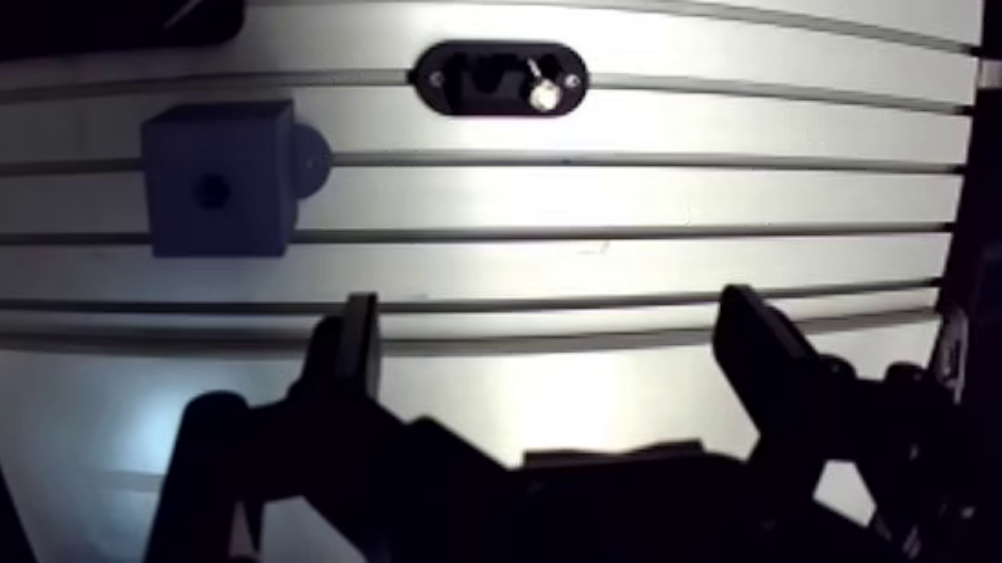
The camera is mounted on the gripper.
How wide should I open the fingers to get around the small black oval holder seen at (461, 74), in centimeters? 4.5
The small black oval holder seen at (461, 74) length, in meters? 0.109
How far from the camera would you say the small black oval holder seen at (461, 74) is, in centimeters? 40.3
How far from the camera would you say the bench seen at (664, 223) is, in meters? 0.456
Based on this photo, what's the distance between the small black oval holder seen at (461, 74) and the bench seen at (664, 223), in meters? 0.173
